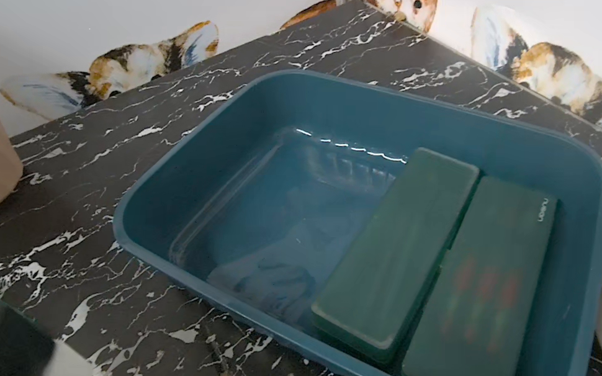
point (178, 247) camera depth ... 405 mm
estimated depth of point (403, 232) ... 333 mm
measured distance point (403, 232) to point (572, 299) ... 131 mm
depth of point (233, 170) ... 448 mm
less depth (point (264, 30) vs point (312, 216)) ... point (312, 216)
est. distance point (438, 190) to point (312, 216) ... 124 mm
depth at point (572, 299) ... 251 mm
